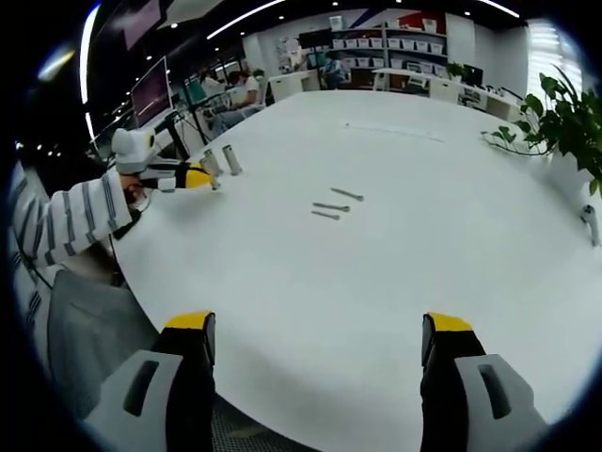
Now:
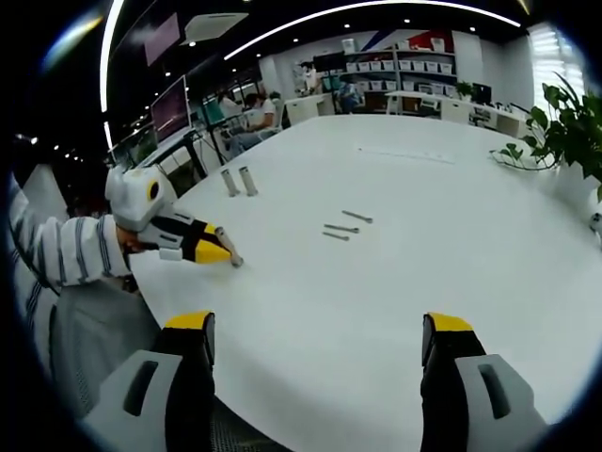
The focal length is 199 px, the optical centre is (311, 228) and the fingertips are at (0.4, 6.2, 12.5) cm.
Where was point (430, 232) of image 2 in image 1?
[422, 212]
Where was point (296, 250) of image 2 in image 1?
[285, 230]
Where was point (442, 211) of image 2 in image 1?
[434, 191]
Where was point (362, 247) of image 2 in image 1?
[352, 226]
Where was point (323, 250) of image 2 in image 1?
[313, 230]
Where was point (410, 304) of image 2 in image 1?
[404, 290]
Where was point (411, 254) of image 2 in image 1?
[403, 235]
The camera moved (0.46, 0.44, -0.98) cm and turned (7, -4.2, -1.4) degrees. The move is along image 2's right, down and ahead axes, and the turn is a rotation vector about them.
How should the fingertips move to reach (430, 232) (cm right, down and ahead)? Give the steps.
In image 1: (422, 212)
Lens distortion: too large to triangulate
Estimated depth ≈ 24.1 cm
Right of the camera ≈ 16.5 cm
Down from the camera ≈ 0.5 cm
From the fingertips = (right, down, depth) - fingertips = (16.5, 0.5, 24.1) - (0.4, 6.2, 12.5) = (16.1, -5.7, 11.6) cm
Is that point where the fingertips would close? no
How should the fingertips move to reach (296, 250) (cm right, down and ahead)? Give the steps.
In image 1: (285, 230)
Lens distortion: small
Corrected for the turn = (285, 230) rotated by (-7, 4.2, 1.4) degrees = (299, 254)
Parallax in y = 254 - 250 = 4 px, too small to triangulate
Estimated depth ≈ 27.0 cm
Right of the camera = (x - centre x) × depth / focal length = (296 - 311) × 27.0 / 199 = -2.0 cm
Down from the camera = (y - centre y) × depth / focal length = (250 - 228) × 27.0 / 199 = 3.0 cm
From the fingertips = (right, down, depth) - fingertips = (-2.0, 3.0, 27.0) - (0.4, 6.2, 12.5) = (-2.4, -3.2, 14.5) cm
Is that point where the fingertips would close? no
